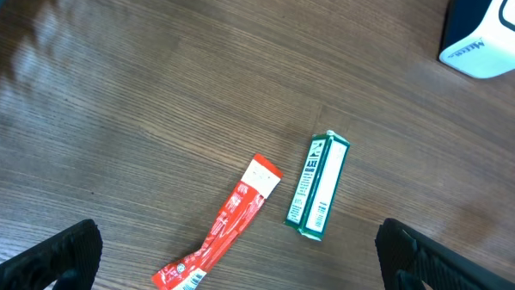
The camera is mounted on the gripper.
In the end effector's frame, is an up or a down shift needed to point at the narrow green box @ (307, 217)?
down
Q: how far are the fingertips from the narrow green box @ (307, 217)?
17.3 centimetres
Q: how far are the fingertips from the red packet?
17.3 centimetres
